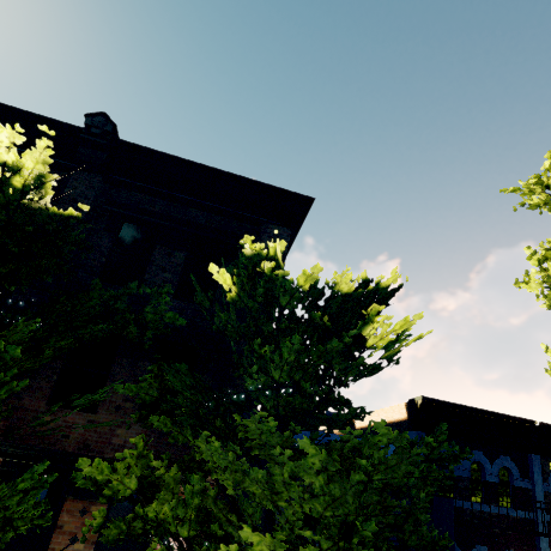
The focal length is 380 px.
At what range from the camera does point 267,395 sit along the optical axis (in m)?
5.24

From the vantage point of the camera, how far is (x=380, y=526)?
4808 millimetres

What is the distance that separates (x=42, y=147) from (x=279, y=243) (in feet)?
12.1

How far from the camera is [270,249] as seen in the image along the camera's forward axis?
6.67 m

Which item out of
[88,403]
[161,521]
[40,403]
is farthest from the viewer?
[40,403]

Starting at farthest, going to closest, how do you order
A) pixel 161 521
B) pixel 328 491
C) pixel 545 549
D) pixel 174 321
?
pixel 545 549, pixel 174 321, pixel 161 521, pixel 328 491

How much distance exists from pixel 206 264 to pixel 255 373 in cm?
526

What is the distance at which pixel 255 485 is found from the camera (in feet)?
14.4

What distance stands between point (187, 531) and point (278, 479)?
1.52 metres

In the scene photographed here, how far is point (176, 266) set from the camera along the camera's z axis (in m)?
10.1

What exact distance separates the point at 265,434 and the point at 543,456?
38.7ft

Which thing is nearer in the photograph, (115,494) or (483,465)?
(115,494)

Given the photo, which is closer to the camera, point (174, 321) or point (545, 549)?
point (174, 321)

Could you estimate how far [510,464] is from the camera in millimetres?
10974

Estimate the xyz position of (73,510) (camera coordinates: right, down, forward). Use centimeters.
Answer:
(-397, 467, 739)

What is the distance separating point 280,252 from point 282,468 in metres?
3.66

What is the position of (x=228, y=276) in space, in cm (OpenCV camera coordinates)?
(-61, 4, 512)

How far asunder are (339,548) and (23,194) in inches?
241

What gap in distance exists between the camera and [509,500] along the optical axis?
35.0ft

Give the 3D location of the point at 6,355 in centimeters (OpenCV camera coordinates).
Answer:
(-263, 80, 384)

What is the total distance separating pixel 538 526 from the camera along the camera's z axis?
1018cm

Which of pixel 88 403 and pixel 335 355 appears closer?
pixel 335 355

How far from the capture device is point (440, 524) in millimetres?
8337
